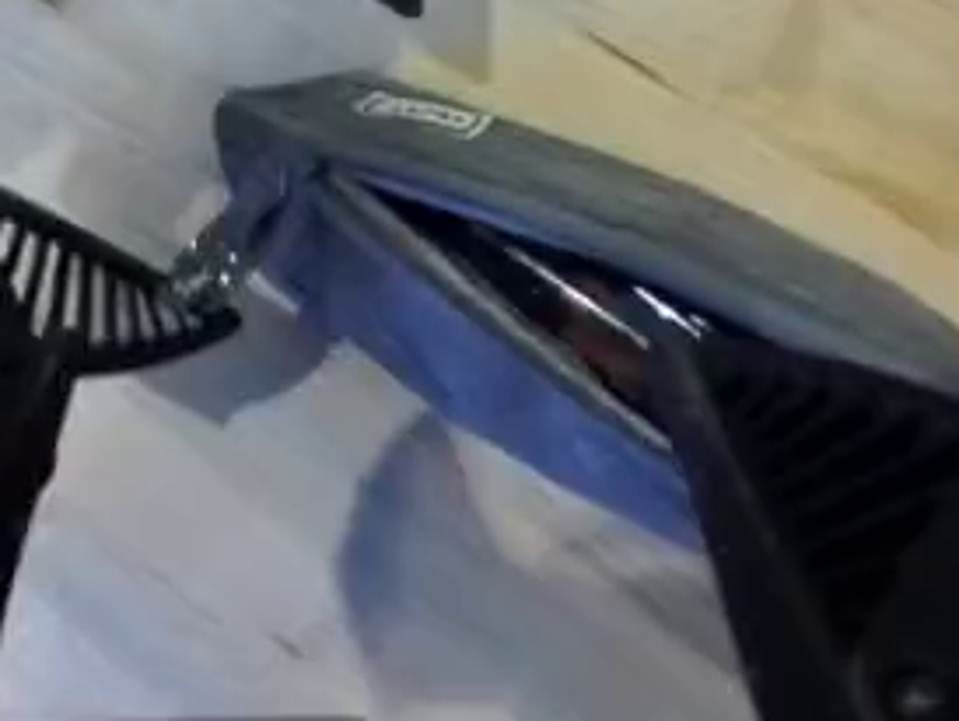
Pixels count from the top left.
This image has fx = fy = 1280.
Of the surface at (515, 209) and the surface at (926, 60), the surface at (515, 209) is higher.
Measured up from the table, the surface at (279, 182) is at 88 mm.
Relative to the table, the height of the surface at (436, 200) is 97 mm.
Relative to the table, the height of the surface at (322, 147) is 95 mm.
